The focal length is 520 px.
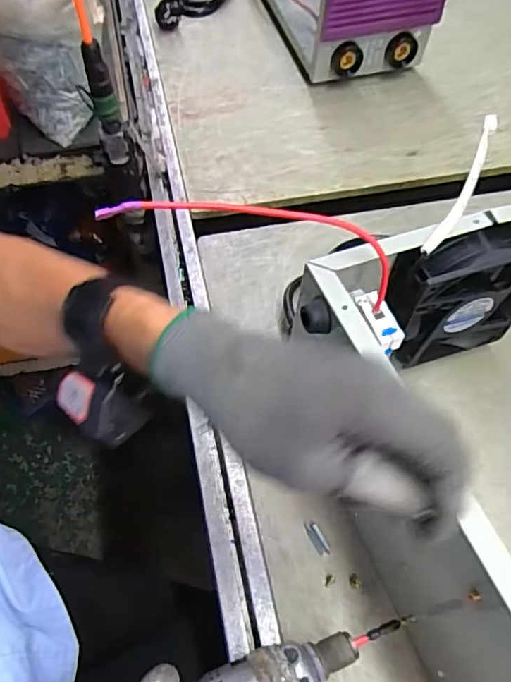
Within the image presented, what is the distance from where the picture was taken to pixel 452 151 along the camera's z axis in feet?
2.286

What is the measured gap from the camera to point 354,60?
0.738 m

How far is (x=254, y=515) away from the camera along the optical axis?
417 millimetres

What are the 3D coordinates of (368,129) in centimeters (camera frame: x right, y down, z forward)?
(13.9, -26.4, 72.4)

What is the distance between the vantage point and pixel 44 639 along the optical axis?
1.413 feet

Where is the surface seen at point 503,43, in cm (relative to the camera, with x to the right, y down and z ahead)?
(34.2, -41.2, 84.1)

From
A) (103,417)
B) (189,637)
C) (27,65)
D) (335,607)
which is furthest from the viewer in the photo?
(27,65)

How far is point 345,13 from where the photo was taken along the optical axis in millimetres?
697

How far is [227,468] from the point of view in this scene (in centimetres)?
44.0

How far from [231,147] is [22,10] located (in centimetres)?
27.0

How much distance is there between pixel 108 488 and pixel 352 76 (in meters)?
0.934

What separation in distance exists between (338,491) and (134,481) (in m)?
1.031

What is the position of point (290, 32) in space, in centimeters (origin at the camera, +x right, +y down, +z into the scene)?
(4.4, -44.6, 83.4)

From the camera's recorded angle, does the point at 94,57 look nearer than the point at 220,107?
Yes

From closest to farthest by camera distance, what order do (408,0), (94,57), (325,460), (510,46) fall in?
(325,460), (94,57), (408,0), (510,46)

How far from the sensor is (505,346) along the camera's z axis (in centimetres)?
52.5

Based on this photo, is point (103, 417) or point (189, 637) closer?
point (103, 417)

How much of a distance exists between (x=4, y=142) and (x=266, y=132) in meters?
0.333

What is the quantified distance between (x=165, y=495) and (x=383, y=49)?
0.922m

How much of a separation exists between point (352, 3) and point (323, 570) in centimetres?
64.5

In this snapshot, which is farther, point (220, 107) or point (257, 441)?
point (220, 107)

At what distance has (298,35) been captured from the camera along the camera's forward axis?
0.825 meters

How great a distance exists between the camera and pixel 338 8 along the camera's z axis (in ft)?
2.265
